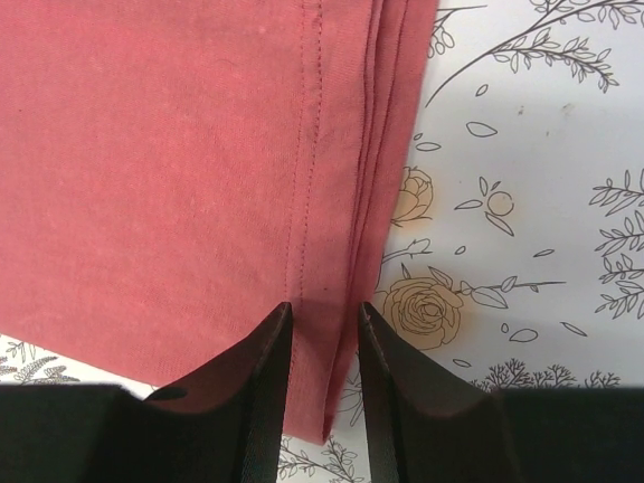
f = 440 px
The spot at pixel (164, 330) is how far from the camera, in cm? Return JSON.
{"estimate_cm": 17.4}
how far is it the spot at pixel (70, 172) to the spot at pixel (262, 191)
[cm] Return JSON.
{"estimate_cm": 7.7}
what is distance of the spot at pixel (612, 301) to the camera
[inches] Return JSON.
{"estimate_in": 5.2}
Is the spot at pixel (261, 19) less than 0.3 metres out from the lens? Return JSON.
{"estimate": true}
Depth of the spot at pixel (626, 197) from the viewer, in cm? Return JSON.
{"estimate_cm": 12.6}
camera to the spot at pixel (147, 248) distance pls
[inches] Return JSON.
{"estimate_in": 6.6}
